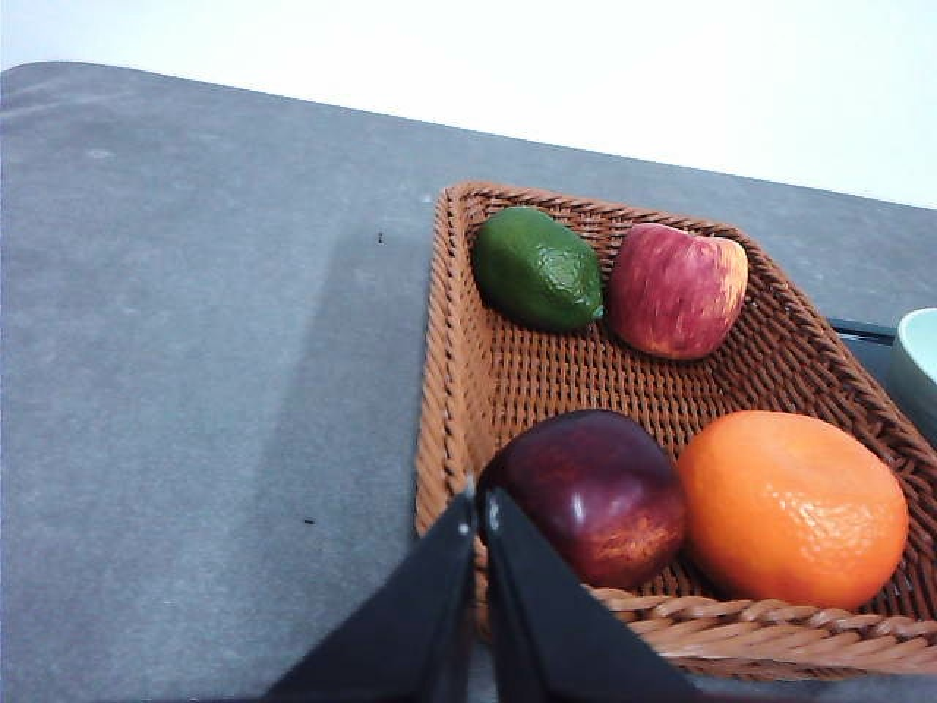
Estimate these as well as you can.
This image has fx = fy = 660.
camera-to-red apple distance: 334 mm
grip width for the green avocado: 58 mm
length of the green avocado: 81 mm
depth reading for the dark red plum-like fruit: 201 mm
